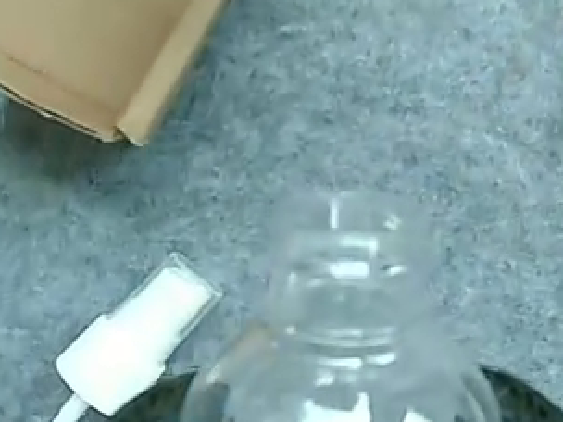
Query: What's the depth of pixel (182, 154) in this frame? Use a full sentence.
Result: Pixel (182, 154) is at a depth of 0.226 metres.
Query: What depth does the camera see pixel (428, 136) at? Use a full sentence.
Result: The depth of pixel (428, 136) is 0.228 metres.
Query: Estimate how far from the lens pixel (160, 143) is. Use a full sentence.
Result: From where the picture was taken, pixel (160, 143) is about 0.225 metres away.
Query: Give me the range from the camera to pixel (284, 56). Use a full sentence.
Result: From the viewpoint of this photo, pixel (284, 56) is 0.225 metres away.
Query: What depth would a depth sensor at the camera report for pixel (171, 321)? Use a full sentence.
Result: The camera's distance to pixel (171, 321) comes out to 0.214 metres.
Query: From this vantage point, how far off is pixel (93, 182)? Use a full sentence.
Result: Pixel (93, 182) sits 0.226 metres from the camera.
